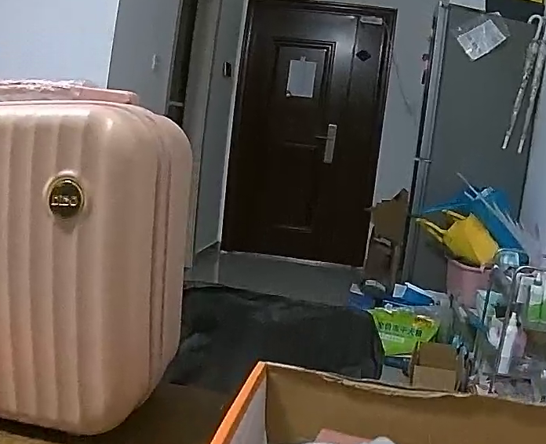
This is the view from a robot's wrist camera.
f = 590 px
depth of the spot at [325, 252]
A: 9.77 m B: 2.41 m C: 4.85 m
C: 4.85 m
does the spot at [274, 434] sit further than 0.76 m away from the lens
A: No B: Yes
A: No
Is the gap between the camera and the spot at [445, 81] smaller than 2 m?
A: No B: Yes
A: No
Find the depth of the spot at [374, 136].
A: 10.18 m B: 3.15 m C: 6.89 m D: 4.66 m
D: 4.66 m
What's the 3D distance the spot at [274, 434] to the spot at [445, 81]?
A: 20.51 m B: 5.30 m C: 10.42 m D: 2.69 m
D: 2.69 m
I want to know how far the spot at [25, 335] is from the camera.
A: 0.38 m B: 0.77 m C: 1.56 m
A: 0.38 m
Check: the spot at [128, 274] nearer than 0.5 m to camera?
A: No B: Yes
B: Yes
